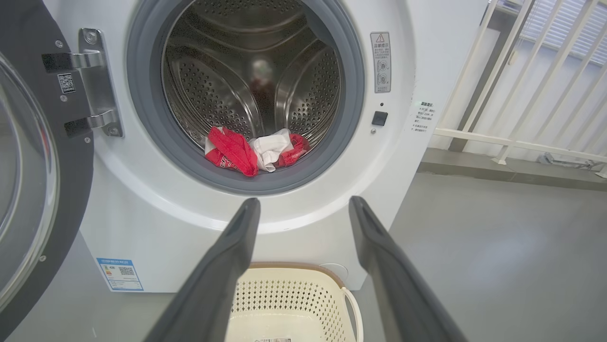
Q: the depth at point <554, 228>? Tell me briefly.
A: The distance from the camera to point <554, 228> is 1070 mm.
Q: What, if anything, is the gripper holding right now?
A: The gripper isn't holding anything.
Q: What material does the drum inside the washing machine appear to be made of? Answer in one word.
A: Metal
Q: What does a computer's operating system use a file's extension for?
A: It uses the extension to help tell what type of file it is and which program should open it.
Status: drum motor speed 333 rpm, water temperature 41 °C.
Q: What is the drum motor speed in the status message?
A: The drum motor speed is 333 rpm.
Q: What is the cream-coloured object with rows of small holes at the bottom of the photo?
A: A laundry basket
